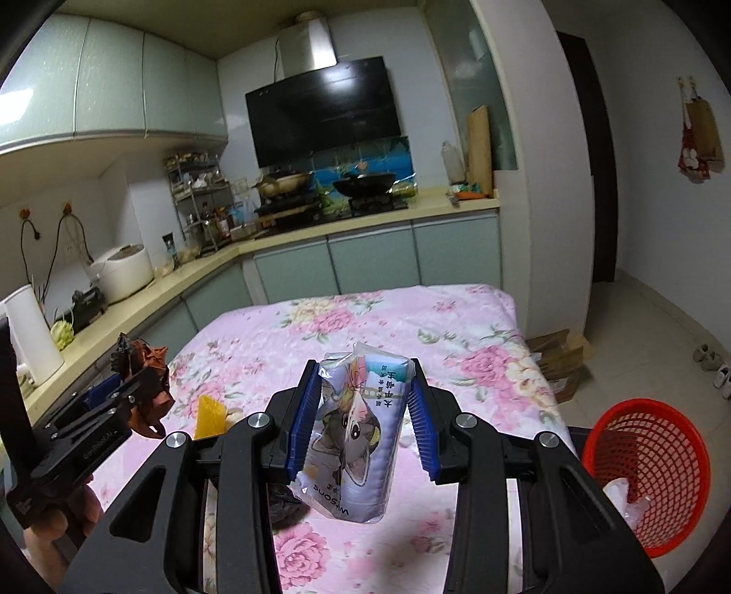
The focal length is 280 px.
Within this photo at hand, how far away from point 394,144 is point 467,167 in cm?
44.0

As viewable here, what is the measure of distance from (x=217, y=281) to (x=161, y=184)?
0.713 metres

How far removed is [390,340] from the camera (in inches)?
16.95

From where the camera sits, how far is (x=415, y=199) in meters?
1.378

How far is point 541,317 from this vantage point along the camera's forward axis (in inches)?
36.98

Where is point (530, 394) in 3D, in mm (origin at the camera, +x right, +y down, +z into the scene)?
(187, 106, 262)

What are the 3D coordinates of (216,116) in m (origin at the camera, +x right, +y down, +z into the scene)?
(-0.925, -1.156, 1.315)

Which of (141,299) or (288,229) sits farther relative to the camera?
(288,229)

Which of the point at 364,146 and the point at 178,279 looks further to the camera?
the point at 364,146

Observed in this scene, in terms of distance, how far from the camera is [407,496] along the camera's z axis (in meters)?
0.197

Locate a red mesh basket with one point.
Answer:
(658,461)

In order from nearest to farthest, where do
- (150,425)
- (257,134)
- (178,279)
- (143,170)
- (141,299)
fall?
(150,425), (141,299), (178,279), (143,170), (257,134)

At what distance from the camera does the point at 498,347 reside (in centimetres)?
35.3

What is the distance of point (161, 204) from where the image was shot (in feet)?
3.669

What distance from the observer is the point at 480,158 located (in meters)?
1.015

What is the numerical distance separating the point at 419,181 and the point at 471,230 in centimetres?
61.1

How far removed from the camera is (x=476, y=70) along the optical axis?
2.573ft

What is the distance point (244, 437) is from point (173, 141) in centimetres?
157.9

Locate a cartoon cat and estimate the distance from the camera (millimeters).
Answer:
[354, 434], 103 millimeters
